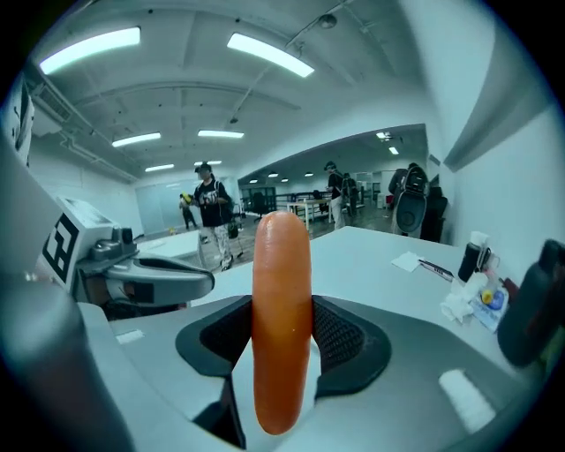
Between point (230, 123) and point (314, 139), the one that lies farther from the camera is point (314, 139).
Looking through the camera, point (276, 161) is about 3.94 m away.
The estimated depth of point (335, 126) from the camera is 2.29 m.
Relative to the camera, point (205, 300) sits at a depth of 0.31 m.
